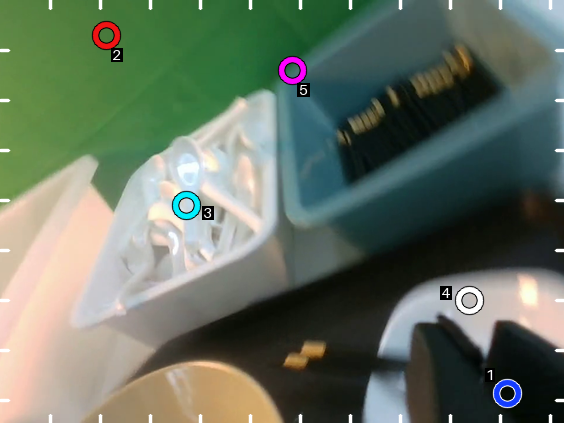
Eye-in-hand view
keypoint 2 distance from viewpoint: 0.631 m
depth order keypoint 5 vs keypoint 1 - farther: keypoint 5
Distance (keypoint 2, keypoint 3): 0.238 m
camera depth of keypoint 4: 0.363 m
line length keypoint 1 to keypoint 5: 0.591 m
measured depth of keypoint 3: 0.565 m
